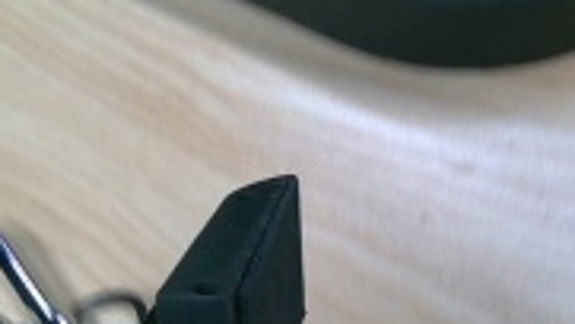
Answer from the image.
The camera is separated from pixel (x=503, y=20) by 16cm.
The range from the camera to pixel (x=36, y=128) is 20cm.
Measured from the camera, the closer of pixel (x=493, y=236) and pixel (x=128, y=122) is pixel (x=493, y=236).
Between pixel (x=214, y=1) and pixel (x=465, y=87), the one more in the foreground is pixel (x=465, y=87).
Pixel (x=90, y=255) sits 18cm from the camera.
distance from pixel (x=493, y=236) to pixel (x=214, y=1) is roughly 11cm
